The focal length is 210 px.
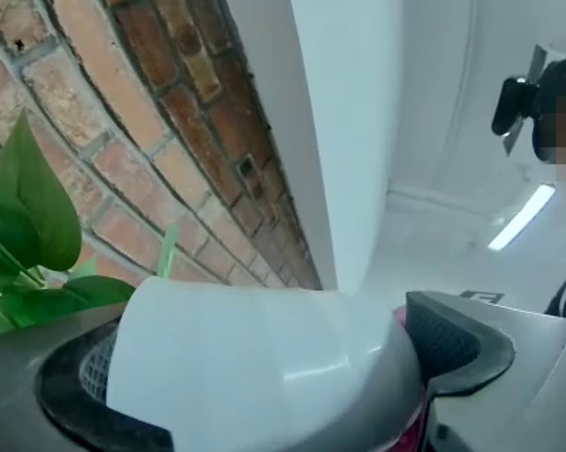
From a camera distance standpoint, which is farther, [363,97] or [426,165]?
[426,165]

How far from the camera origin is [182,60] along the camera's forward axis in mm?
236

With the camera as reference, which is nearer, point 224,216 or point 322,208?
point 224,216

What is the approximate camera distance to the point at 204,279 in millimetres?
441

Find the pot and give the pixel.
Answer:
(260, 379)

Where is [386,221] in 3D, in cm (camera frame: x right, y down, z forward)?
(159.7, -3.8, 314.1)

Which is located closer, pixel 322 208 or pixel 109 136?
pixel 109 136

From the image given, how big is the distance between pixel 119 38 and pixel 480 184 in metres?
2.943

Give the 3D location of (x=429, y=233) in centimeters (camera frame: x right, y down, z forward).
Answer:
(223.4, 16.3, 294.6)

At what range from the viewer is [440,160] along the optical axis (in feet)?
6.227

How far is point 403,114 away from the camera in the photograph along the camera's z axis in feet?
5.641

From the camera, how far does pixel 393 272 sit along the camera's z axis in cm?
340.6

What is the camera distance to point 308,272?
104.3 cm

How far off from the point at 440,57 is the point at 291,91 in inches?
72.47

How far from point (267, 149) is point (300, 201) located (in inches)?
6.67

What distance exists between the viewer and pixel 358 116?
0.523 meters

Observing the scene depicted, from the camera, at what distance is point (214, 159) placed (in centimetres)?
36.0

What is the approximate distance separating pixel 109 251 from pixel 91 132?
0.520 ft
